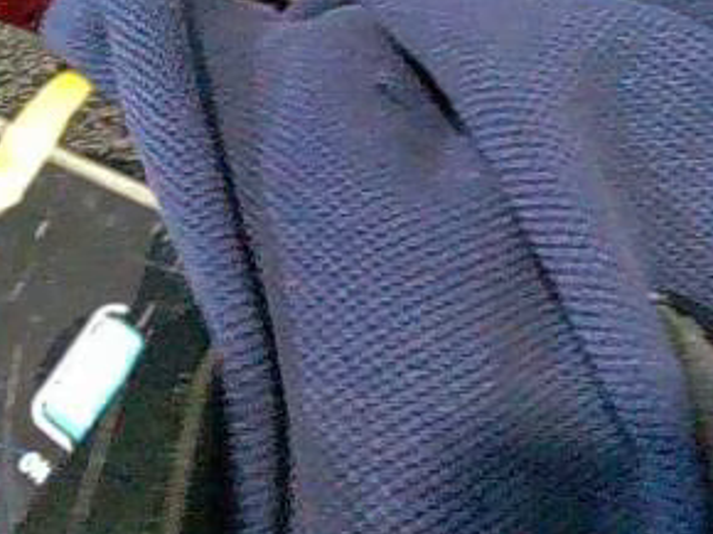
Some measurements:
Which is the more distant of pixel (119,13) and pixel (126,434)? Comparing pixel (126,434) and pixel (119,13), the more distant object is pixel (119,13).
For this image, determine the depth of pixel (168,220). The distance between the lens and pixel (168,220) is 10.8 centimetres.
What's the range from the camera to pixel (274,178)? Looking through the camera, pixel (274,178) is about 10.6 centimetres away.
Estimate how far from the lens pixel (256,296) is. From the viewpoint of this photo, pixel (256,296) is 9.8 centimetres away.
